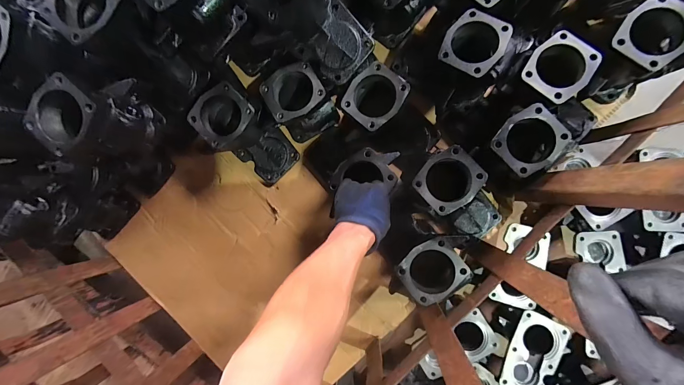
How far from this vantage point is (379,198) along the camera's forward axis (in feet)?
1.510

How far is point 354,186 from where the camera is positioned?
481 mm

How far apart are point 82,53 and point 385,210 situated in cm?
55.8

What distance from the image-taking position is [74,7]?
43.8cm

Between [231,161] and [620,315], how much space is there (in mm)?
641

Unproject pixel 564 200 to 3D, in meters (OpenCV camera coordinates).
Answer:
(0.319, 0.012, 0.434)

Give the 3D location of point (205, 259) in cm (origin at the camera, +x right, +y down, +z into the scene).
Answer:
(-29.8, 14.6, 65.9)

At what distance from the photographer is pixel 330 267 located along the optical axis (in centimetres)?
33.5

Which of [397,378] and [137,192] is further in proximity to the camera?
[137,192]

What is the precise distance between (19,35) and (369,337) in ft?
2.520

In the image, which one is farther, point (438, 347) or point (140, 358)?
point (140, 358)

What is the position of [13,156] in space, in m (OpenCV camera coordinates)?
(-0.536, -0.059, 0.494)

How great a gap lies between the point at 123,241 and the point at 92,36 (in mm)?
435

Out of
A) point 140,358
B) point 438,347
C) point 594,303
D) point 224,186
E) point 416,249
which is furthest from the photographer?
point 140,358

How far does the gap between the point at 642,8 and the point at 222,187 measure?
0.785m

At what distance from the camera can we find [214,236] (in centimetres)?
66.3

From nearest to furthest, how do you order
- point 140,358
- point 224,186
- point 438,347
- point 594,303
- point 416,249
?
point 594,303 → point 438,347 → point 416,249 → point 224,186 → point 140,358

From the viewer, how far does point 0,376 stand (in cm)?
39.5

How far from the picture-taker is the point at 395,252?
2.041ft

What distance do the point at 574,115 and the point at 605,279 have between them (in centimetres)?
52.2

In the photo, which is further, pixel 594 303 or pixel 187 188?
pixel 187 188

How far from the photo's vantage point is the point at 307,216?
25.46 inches

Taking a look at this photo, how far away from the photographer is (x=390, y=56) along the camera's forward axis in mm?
625
